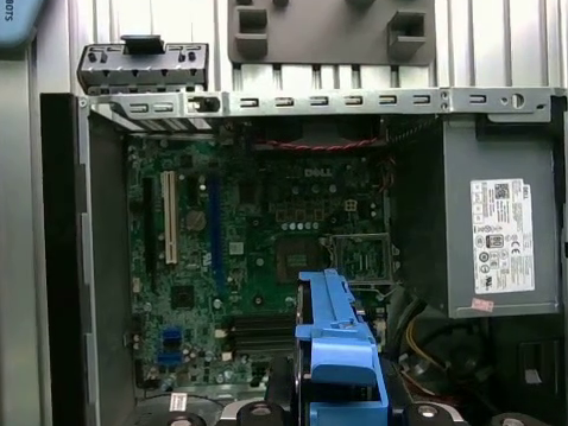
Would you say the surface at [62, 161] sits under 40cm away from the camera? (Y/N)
Y
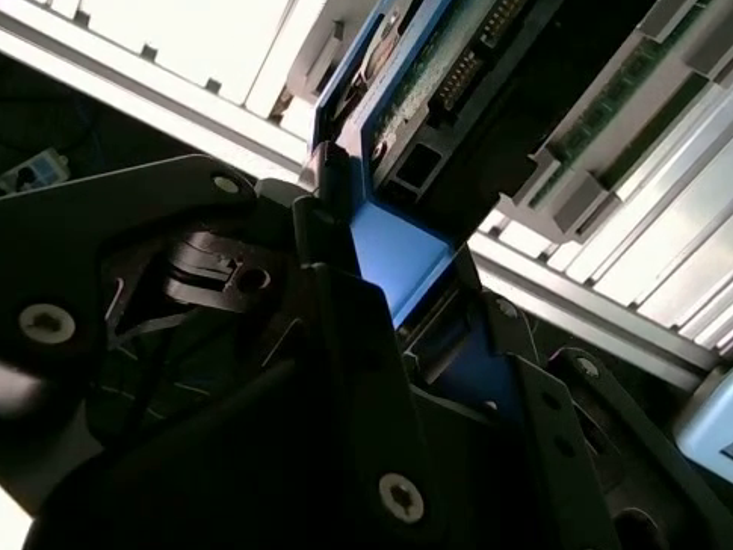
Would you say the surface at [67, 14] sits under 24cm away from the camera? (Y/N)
N
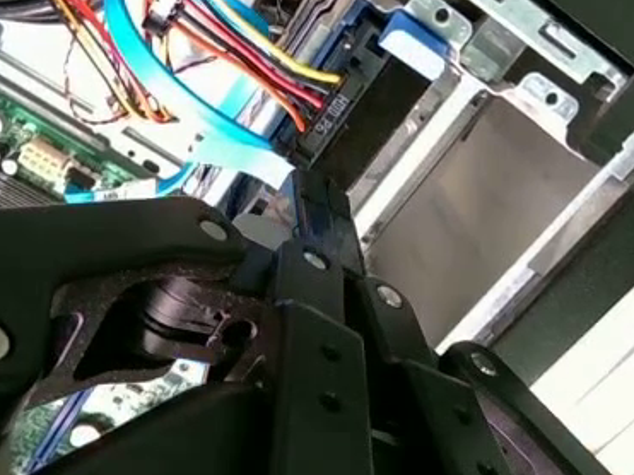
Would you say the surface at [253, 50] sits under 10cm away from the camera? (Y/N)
N
